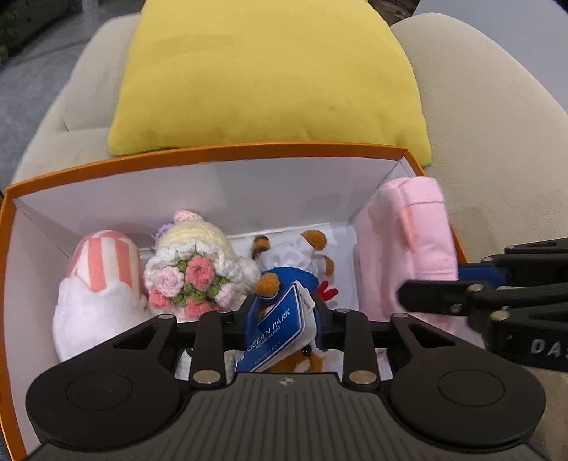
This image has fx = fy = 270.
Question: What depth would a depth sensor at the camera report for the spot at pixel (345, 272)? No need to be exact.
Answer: That's 27 cm.

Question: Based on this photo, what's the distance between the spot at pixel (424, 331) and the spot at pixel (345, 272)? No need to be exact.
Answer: It's about 19 cm.

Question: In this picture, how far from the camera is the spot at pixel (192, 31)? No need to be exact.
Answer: It's roughly 22 cm from the lens.

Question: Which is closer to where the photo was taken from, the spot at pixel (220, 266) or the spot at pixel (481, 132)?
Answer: The spot at pixel (220, 266).

